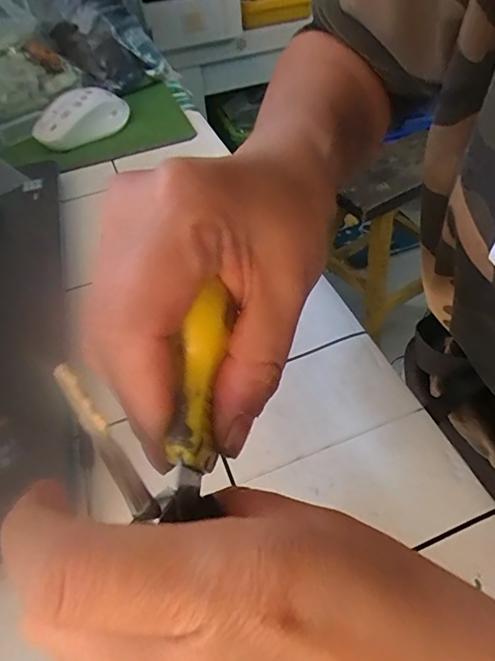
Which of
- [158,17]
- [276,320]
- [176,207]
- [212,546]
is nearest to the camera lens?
[212,546]

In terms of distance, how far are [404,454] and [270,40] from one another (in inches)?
45.06

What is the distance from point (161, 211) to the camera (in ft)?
0.369

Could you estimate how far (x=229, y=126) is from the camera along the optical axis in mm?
1249

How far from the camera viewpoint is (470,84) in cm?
21.3

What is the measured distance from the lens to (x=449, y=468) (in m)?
0.215

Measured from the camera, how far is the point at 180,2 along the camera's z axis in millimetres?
930

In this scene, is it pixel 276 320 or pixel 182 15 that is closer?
pixel 276 320

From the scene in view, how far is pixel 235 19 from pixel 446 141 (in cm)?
100.7

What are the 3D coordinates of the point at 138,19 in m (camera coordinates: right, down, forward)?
(-0.128, -0.366, 0.541)

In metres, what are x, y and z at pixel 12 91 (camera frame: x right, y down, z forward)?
(-0.251, -0.255, 0.491)

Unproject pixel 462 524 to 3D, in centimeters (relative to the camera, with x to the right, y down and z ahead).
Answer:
(9.3, 8.4, 19.9)

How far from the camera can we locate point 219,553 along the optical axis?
0.290ft

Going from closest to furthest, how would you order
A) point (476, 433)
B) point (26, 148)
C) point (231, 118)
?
point (476, 433) → point (26, 148) → point (231, 118)

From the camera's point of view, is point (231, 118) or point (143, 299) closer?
point (143, 299)

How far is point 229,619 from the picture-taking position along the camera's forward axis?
8.5cm

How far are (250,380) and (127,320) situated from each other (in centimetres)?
4.0

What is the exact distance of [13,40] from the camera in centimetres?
48.4

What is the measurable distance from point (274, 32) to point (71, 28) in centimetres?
73.8

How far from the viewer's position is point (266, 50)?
1.102 metres

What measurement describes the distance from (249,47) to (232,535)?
3.988ft

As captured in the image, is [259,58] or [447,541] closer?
[447,541]

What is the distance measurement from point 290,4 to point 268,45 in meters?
0.097
